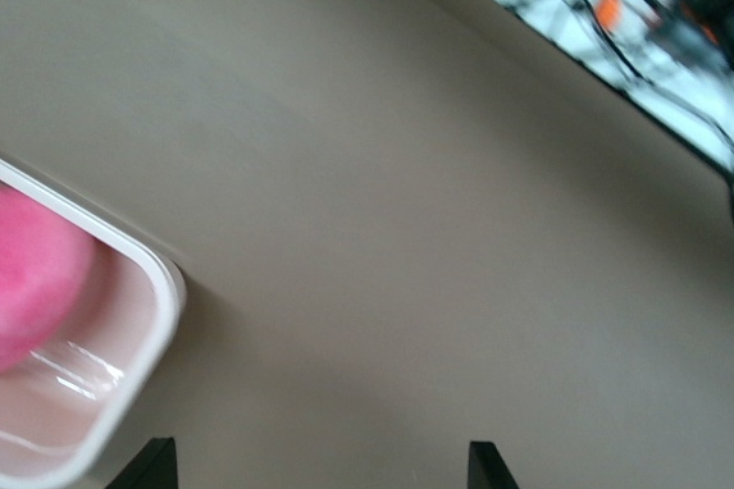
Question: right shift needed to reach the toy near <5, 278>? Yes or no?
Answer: no

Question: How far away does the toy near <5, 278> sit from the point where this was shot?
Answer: 46.3 centimeters

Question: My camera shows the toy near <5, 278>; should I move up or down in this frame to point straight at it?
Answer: up

